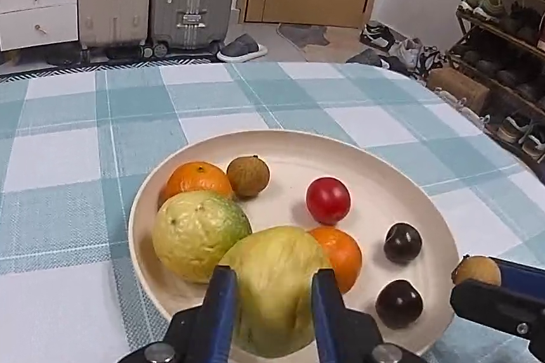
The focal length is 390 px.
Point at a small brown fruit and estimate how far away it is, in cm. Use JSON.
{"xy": [247, 173], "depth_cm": 29.5}
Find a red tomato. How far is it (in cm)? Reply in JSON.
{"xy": [328, 199], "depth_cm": 28.5}
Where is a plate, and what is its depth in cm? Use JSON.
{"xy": [384, 196], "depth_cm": 32.4}
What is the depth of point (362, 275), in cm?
26.5
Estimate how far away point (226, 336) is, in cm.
9.4
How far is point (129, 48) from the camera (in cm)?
170.8
